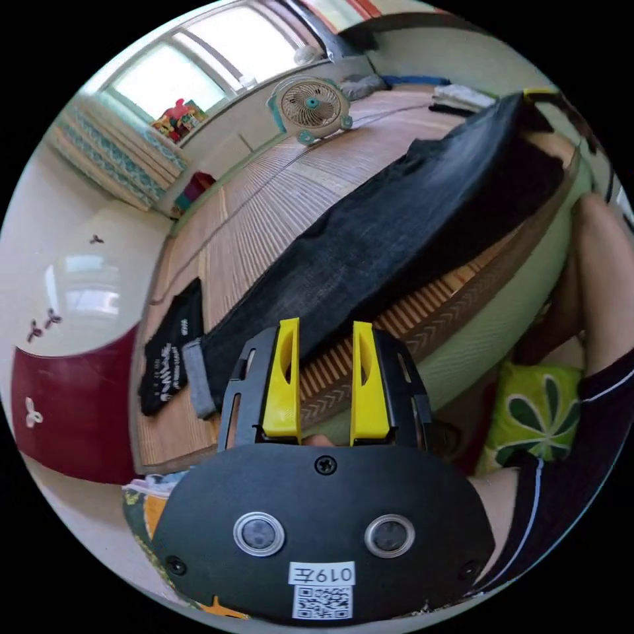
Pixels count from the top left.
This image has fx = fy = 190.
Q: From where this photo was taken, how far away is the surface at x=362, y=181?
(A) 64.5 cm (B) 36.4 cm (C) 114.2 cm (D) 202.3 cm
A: (B)
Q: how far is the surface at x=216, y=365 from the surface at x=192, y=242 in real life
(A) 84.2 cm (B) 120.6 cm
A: (A)
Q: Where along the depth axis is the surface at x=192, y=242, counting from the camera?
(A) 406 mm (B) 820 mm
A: (B)
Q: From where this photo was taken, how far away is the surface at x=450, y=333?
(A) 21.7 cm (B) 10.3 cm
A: (A)
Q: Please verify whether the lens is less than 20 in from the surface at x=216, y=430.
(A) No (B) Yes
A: (B)
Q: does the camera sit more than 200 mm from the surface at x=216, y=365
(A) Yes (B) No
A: (A)
